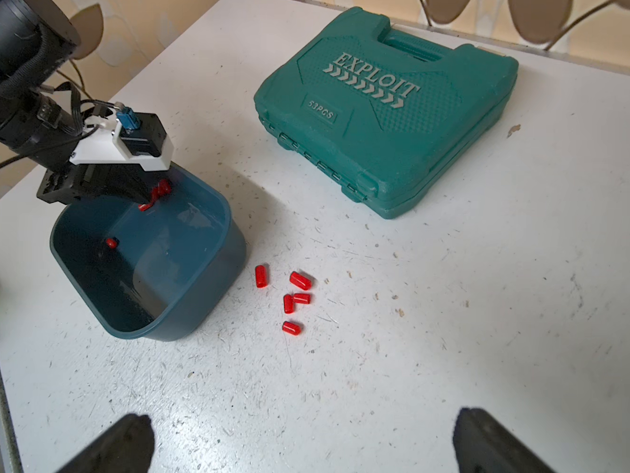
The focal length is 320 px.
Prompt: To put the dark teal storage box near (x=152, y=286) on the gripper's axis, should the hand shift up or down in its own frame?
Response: down

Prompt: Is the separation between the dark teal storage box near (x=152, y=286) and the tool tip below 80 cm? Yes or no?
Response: yes

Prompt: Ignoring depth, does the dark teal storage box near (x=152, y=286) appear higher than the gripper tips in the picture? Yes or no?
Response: yes

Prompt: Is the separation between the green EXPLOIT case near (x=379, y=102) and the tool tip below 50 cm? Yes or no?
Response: yes

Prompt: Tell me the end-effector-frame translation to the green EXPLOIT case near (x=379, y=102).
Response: right 8.4 cm, up 7.0 cm and forward 30.1 cm

